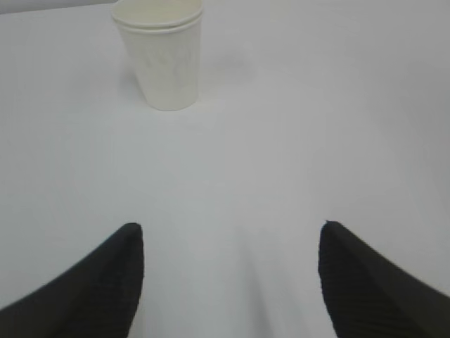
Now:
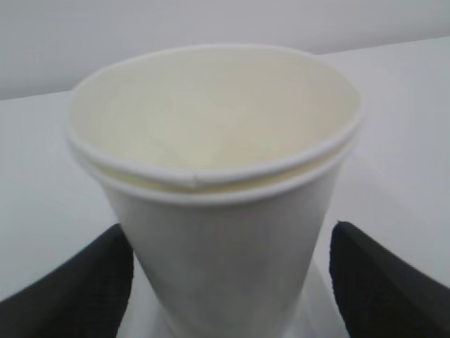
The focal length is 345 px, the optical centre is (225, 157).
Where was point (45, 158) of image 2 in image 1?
[91, 37]
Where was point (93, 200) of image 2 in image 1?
[120, 54]
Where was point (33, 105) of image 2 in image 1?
[74, 11]
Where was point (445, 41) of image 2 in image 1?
out of view
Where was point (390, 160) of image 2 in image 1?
[264, 42]
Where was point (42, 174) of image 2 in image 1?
[92, 44]
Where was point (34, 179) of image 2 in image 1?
[88, 46]
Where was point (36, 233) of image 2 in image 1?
[96, 65]
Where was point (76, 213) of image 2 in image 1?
[113, 58]
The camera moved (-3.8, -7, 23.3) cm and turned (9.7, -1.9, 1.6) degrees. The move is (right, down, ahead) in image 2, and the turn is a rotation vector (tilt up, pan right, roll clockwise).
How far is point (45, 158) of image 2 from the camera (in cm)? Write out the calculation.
In image 1: (91, 37)
Lens distortion: small
Without the rotation = (91, 37) rotated by (-9.7, 1.9, -1.6) degrees = (107, 104)
Shift in x = 107 - 45 = 62 px
Pixels from centre = 107 - 225 = -118 px
Depth = (focal length * move right - pixels from centre * move ahead) / shift = (345 * (-3.8) - (-118) * 23.3) / 62 = (-1311 - (-2749.4)) / 62 = 1438.4 / 62 = 23.2 cm
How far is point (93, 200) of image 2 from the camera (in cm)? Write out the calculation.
In image 1: (120, 54)
Lens distortion: small
Without the rotation = (120, 54) rotated by (-9.7, 1.9, -1.6) degrees = (134, 118)
Shift in y = 118 - 200 = -82 px
Pixels from centre = 118 - 157 = -39 px
Depth = (focal length * move down - pixels from centre * move ahead) / shift = (345 * (-7) - (-39) * 23.3) / (-82) = (-2415 - (-908.7)) / (-82) = -1506.3 / (-82) = 18.4 cm
